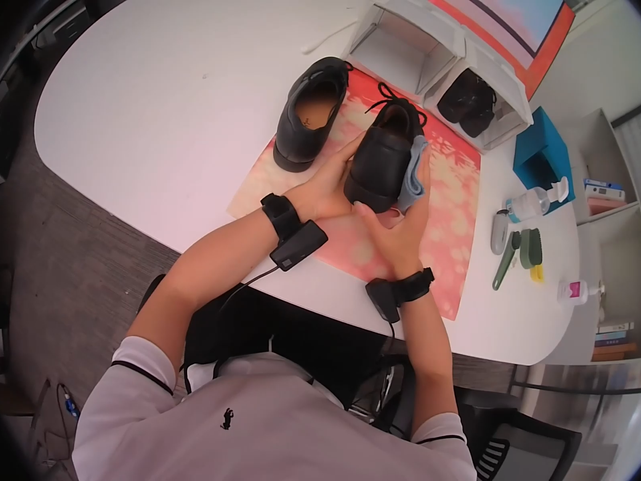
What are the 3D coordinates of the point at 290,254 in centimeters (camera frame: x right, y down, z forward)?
(-3.7, 1.8, 30.2)

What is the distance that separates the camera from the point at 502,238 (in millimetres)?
451

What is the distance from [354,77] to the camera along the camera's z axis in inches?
18.03

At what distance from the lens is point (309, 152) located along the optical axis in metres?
0.341

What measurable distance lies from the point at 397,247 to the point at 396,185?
0.085m

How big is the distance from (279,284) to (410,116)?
0.304 m

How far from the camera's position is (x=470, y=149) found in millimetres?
509

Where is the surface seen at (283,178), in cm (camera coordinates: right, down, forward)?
(-5.7, -9.6, 37.2)

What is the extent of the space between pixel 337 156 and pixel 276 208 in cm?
10.6

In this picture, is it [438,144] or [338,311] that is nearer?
[338,311]

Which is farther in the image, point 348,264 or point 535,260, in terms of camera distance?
point 535,260

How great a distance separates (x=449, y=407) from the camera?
0.277m

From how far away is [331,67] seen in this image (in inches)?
12.30

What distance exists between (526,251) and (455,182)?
0.298m

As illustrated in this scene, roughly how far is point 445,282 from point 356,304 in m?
0.188

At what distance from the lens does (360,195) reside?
11.36 inches

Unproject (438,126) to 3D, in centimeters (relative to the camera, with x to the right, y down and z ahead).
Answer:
(27.7, -27.1, 48.9)

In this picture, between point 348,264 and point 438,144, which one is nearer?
point 348,264

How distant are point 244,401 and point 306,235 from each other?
0.222 m

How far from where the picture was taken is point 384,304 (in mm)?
346

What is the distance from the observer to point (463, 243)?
435 mm
